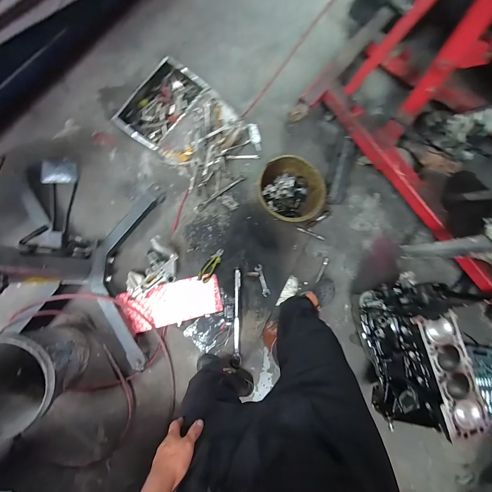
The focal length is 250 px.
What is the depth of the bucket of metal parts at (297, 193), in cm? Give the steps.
Edge pixels: (258, 188), (326, 188)
True size across the view ≈ 33.2 cm
Size in pixels = 326 − 258 = 68 px
Depth = focal length × true size / size in pixels = 250 × 33.2 / 68 = 122.1 cm
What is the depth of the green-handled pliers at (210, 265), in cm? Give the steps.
Edge pixels: (222, 248), (201, 280)
True size across the view ≈ 18.2 cm
Size in pixels = √((222 − 201)² + (280 − 248)²) = 38 px
Depth = focal length × true size / size in pixels = 250 × 18.2 / 38 = 119.7 cm
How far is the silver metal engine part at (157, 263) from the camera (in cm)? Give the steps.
Edge pixels: (168, 245), (134, 298)
True size across the view ≈ 28.2 cm
Size in pixels = √((168 − 134)² + (298 − 245)²) = 63 px
Depth = focal length × true size / size in pixels = 250 × 28.2 / 63 = 111.9 cm
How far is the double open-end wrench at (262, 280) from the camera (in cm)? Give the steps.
Edge pixels: (257, 265), (267, 296)
True size across the view ≈ 16.4 cm
Size in pixels = √((267 − 257)² + (296 − 265)²) = 33 px
Depth = focal length × true size / size in pixels = 250 × 16.4 / 33 = 124.2 cm
